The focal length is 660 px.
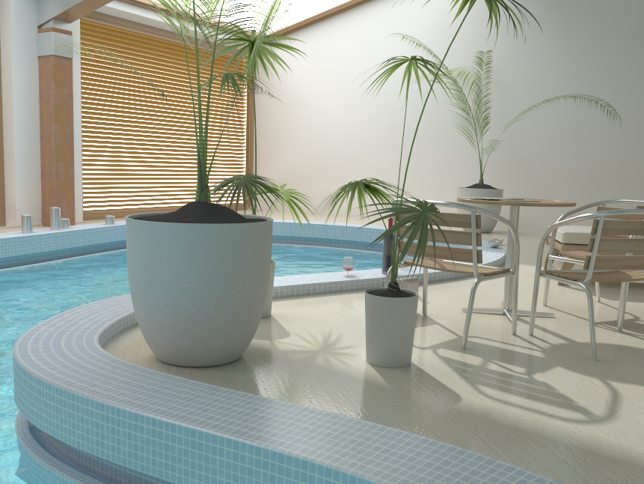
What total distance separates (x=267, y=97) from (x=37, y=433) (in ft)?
34.8

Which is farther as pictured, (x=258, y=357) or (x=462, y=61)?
(x=462, y=61)

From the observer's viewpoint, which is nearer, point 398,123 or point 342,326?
point 342,326

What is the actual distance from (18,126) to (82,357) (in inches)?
261

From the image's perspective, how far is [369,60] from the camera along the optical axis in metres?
11.6

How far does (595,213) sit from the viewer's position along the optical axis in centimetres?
322

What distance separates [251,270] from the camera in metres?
2.84

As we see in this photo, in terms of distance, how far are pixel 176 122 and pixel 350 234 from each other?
13.6ft

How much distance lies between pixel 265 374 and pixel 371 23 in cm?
976

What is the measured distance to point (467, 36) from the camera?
10.7 meters

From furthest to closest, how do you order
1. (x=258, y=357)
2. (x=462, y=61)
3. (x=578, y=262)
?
(x=462, y=61)
(x=578, y=262)
(x=258, y=357)

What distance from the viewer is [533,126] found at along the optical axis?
10.3 meters

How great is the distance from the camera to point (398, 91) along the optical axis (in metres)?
11.4

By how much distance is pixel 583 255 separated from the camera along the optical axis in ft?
14.4

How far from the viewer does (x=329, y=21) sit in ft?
39.1

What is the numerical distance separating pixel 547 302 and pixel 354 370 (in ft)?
6.91

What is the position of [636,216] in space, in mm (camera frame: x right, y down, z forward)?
(2039, -167, 4352)

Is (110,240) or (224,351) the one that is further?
(110,240)

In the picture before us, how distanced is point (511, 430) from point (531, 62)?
8.96 meters

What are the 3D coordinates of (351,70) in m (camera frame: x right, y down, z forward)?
(0.53, -3.02, 11.78)

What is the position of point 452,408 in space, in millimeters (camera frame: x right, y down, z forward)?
(493, 628, 2503)

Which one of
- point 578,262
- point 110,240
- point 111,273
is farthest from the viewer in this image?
point 110,240

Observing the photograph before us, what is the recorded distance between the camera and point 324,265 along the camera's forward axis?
7.79 m
